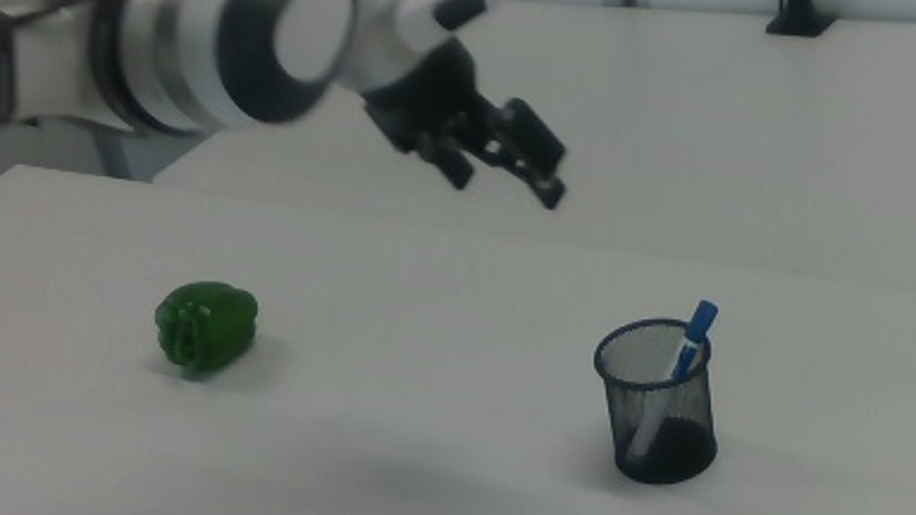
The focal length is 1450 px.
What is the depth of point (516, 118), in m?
0.95
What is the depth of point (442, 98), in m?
0.94
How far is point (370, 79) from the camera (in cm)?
91.0
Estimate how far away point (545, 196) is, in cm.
102.3
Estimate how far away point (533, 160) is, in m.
0.97
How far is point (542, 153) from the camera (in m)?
0.99
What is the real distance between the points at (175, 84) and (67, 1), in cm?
9.3
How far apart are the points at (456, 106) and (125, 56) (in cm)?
22.4
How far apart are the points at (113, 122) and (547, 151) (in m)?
0.29
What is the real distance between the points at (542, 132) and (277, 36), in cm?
23.3
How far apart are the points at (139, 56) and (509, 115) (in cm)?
24.6
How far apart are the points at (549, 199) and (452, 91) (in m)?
0.12
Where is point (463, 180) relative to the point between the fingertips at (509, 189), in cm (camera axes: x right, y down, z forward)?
-3.5, -0.9, 2.3
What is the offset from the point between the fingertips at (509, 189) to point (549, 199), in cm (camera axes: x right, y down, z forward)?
3.1, 1.0, -4.0
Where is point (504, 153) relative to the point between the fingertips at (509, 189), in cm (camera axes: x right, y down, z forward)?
0.1, -1.8, -7.4
